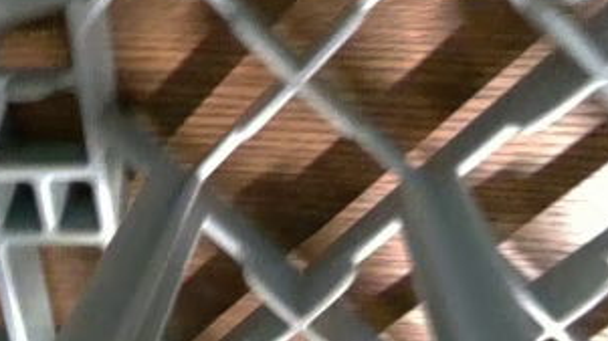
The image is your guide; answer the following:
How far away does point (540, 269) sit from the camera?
16.7 cm

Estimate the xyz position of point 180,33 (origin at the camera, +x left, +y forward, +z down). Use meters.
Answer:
(0.028, 0.146, -0.030)

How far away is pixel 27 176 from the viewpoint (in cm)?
14.1

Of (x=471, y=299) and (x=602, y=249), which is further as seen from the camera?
(x=602, y=249)

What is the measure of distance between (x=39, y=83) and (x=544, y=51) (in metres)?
0.107

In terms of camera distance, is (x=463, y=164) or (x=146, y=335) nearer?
(x=146, y=335)

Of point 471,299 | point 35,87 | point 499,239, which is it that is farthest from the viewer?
point 499,239

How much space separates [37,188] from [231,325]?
64mm

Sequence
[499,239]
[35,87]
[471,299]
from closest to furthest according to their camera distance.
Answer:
[471,299]
[35,87]
[499,239]

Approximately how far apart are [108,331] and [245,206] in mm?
77

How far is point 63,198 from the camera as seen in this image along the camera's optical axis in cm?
14.7

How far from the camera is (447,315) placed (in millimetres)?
93

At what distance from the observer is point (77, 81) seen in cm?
13.5

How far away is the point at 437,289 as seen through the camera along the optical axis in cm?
9.9

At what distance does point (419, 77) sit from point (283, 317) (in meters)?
0.060

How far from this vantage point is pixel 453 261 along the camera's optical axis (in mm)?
104

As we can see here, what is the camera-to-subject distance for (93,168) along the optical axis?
0.141 metres

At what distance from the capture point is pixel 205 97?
0.151 metres

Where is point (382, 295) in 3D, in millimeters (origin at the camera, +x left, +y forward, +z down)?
(-20, 171, 33)

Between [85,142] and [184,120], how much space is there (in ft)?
0.078

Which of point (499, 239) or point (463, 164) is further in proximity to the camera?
point (499, 239)

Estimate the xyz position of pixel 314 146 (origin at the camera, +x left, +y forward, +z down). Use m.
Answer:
(-0.002, 0.155, -0.005)

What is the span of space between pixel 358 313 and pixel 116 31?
0.093 meters
